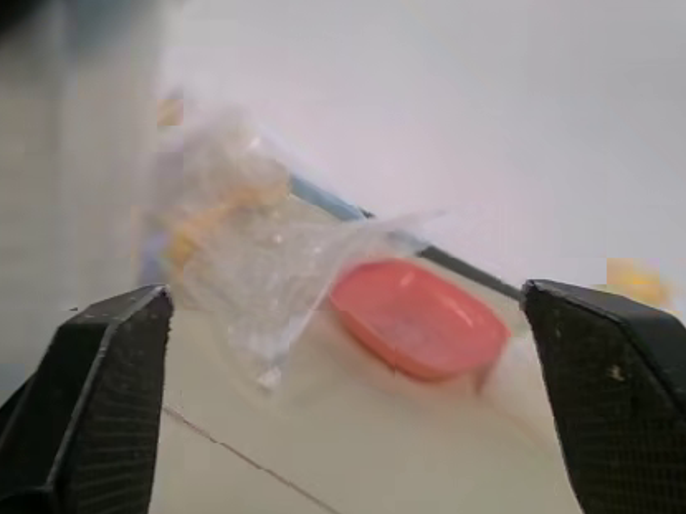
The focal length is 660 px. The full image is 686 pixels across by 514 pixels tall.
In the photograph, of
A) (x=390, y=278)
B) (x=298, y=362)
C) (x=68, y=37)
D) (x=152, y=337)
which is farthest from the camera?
(x=390, y=278)

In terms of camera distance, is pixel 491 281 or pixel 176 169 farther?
pixel 491 281

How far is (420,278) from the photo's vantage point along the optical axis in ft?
2.013

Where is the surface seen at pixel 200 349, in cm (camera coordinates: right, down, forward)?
(-9.9, 6.5, 44.8)

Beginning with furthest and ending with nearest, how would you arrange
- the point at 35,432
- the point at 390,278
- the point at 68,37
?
the point at 390,278, the point at 68,37, the point at 35,432

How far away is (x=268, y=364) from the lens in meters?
0.458

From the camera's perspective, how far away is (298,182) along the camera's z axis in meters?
0.755

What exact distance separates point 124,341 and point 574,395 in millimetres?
59

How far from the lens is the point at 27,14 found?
0.101 metres

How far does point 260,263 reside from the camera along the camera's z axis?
511 millimetres

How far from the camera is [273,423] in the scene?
16.23 inches

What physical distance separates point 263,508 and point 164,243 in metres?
0.228

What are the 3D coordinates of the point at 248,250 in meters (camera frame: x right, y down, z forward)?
(-0.076, -0.005, 0.519)

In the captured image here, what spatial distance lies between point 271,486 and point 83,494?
328mm

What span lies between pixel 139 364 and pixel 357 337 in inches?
17.26

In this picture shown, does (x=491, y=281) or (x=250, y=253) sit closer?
(x=250, y=253)

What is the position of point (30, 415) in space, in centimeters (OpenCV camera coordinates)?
(-3.1, 1.6, 6.2)

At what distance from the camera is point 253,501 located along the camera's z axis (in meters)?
0.357

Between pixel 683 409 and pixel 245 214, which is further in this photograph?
pixel 245 214

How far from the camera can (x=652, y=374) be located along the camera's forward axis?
71 millimetres

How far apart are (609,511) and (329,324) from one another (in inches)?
17.41

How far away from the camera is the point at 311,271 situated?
520 millimetres

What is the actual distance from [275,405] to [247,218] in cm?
18.6
